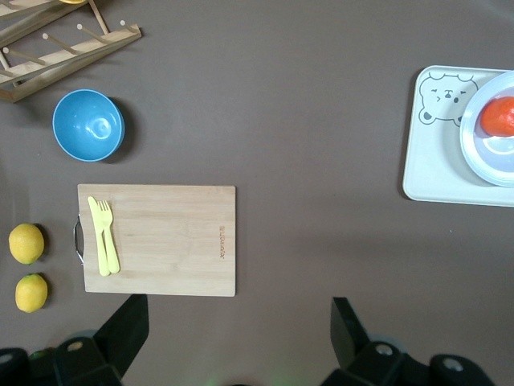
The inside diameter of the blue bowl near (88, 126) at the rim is 0.12 m.
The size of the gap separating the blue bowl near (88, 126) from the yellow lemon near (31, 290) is 0.27 m.
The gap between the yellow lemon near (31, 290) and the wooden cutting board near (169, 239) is 0.08 m.
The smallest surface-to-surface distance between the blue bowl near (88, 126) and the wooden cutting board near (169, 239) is 0.05 m.
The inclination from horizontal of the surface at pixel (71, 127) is 42°.
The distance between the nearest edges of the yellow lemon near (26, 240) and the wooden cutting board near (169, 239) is 0.07 m.
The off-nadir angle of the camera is 7°.
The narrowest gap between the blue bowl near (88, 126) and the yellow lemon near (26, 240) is 0.18 m.
